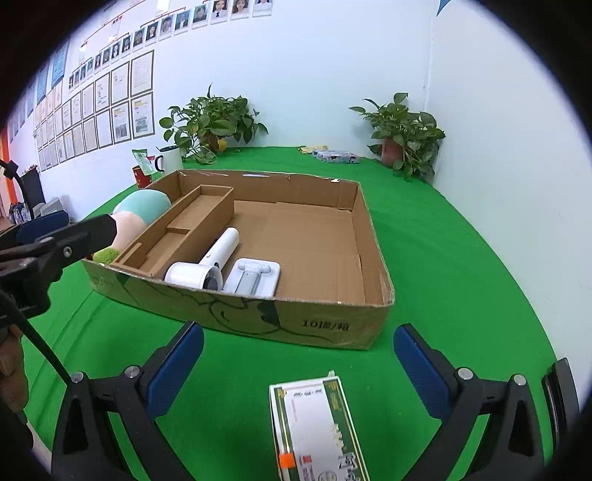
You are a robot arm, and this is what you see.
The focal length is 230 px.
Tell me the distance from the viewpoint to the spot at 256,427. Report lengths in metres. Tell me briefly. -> From the viewpoint of this photo, the spot at 256,427 is 0.155 metres away.
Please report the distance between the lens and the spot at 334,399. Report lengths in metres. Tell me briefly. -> Measured from the camera, the spot at 334,399 is 0.152 metres away.
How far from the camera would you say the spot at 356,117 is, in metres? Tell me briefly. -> From the lens, the spot at 356,117 is about 0.979 metres away.
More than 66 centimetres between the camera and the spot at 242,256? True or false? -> false
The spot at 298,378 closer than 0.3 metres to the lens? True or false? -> true
